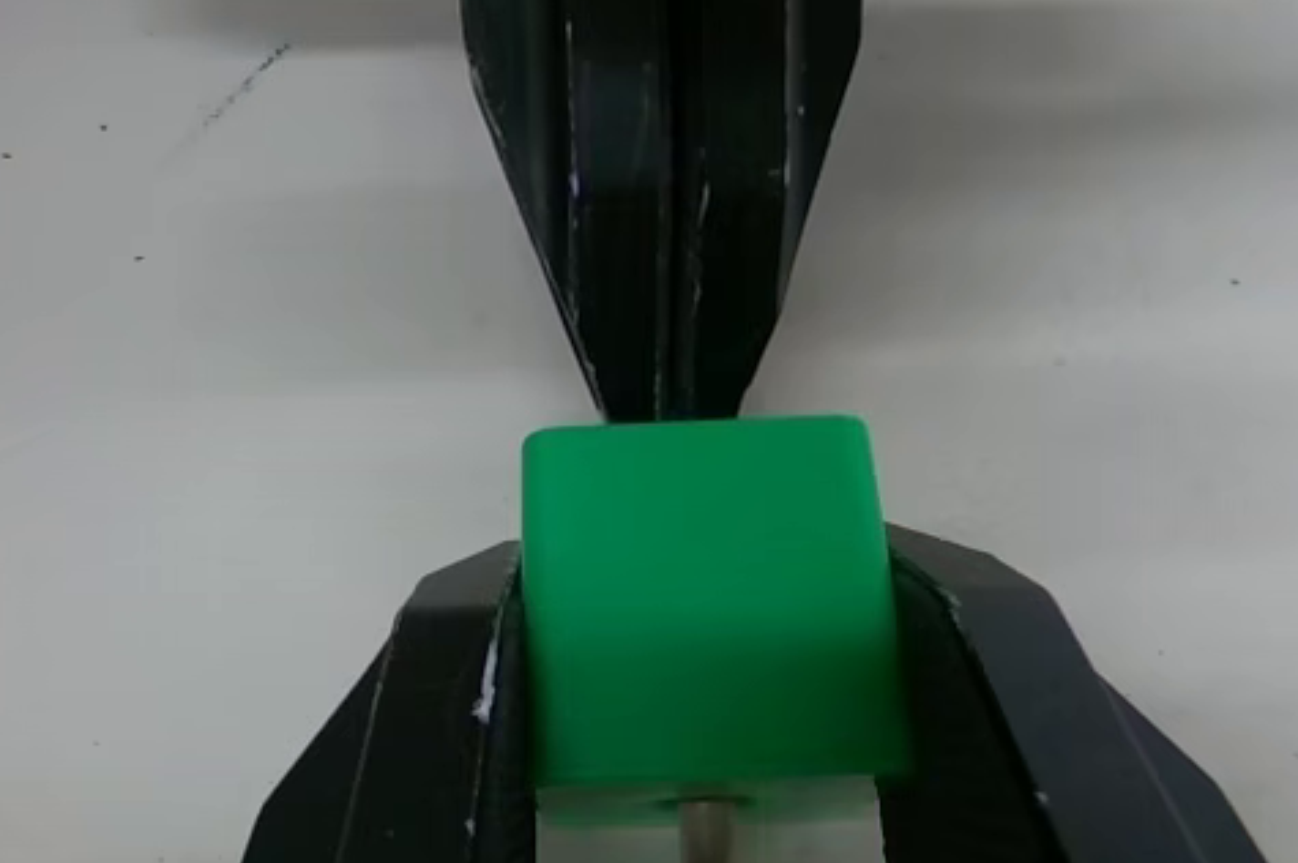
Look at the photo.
- the green block at (711, 593) distance from lens: 7.8 cm
- the green block at (711, 593) span across: 2.7 cm
